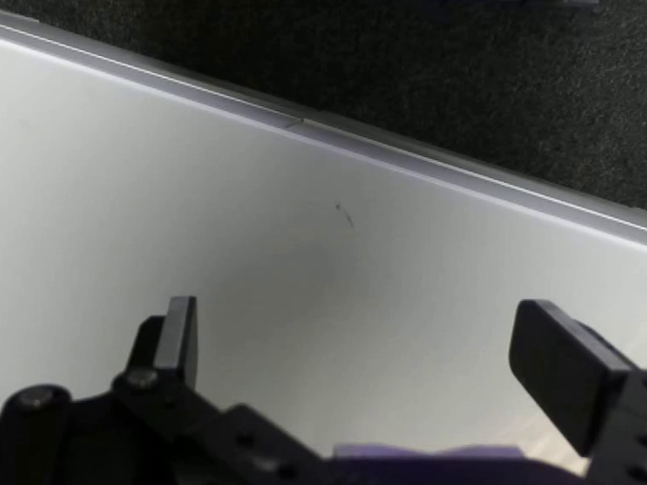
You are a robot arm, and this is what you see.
Operator: How far from the camera would you say point [125, 164] is, in cm? Tell me briefly.
Robot: Maybe 42 cm.
Operator: Range to point [259, 11], in cm? Tell me briefly.
Robot: Close to 127 cm.
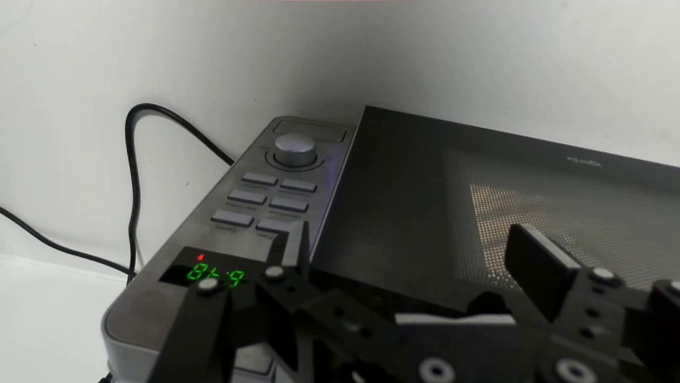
Operator: How far from the camera would you say point [513, 83] is, in cm? Tell me briefly.
Robot: Maybe 30 cm.
Operator: Range to point [600, 338], in cm? Tell me briefly.
Robot: Close to 8 cm.
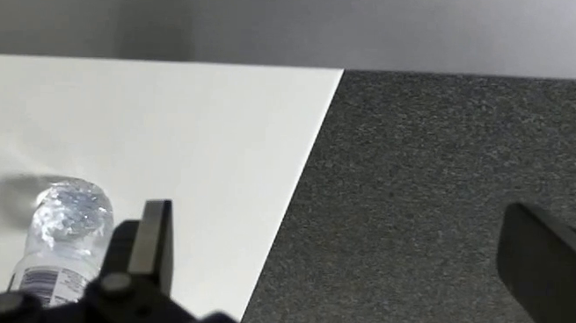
Operator: How far from the camera would you say point [402, 117] is, in cm? Tell me briefly.
Robot: Maybe 166 cm.
Operator: Range to point [394, 174], in cm? Tell me briefly.
Robot: Close to 179 cm.
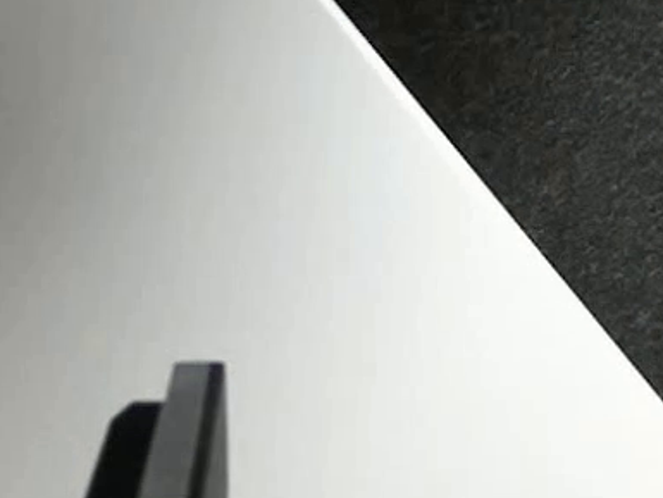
Operator: How far from the camera would you say point [567, 402] is, in cm? Tell me briefly.
Robot: Maybe 52 cm.
Operator: Range to point [37, 497], in cm? Tell me briefly.
Robot: Close to 52 cm.
